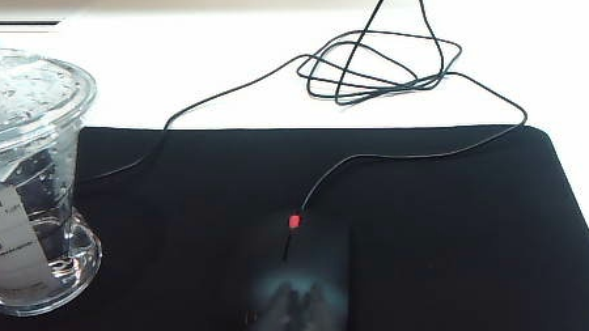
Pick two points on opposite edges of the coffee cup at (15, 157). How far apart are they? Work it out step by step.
Physical size ≈ 13.0 cm
Endpoints: (12, 49), (20, 316)
Size in the image = √((20 - 12)² + (316 - 49)²) = 267 px
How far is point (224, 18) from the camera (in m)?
0.635
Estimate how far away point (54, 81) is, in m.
0.280
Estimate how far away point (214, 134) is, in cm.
42.9
